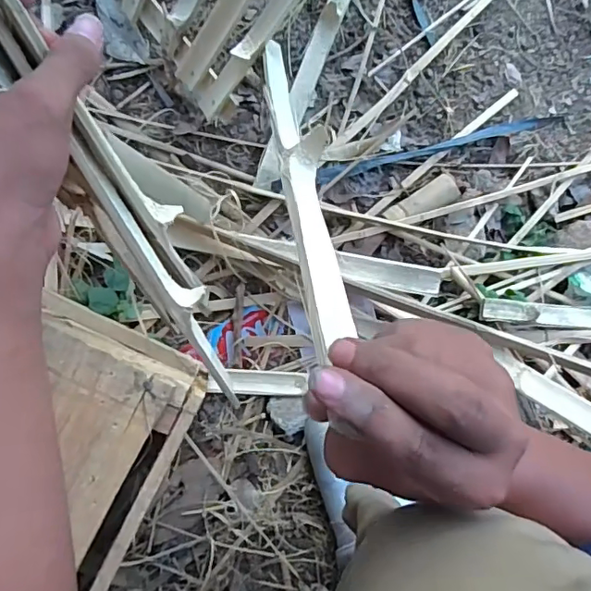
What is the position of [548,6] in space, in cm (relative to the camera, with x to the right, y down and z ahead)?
(36.6, -41.8, 71.5)

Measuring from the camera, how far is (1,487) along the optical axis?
0.229 meters

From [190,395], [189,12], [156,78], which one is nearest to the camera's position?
[190,395]

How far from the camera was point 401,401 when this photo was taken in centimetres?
18.9

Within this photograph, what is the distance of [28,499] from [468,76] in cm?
69.8

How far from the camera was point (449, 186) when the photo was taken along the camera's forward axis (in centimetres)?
65.8

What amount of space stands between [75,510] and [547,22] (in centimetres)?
81.9

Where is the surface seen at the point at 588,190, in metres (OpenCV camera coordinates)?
(0.396, -0.143, 0.691)

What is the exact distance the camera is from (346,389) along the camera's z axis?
0.626ft

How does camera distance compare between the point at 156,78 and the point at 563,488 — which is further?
the point at 156,78

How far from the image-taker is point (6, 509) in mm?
229

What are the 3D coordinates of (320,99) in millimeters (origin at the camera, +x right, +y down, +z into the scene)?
(33, -260, 661)

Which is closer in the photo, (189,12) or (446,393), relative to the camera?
(446,393)

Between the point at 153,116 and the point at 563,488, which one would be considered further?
the point at 153,116

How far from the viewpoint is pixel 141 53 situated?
62.4 centimetres

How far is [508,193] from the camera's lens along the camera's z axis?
2.192ft

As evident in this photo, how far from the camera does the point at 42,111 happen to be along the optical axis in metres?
0.225

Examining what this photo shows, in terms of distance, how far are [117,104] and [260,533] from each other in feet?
1.769

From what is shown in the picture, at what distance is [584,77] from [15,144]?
77.1 centimetres

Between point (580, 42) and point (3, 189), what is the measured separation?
79.8 cm

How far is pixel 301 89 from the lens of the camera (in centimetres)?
65.2

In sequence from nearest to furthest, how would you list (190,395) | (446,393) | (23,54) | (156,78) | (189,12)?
(446,393), (23,54), (190,395), (189,12), (156,78)

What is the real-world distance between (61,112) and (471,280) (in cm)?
52.4
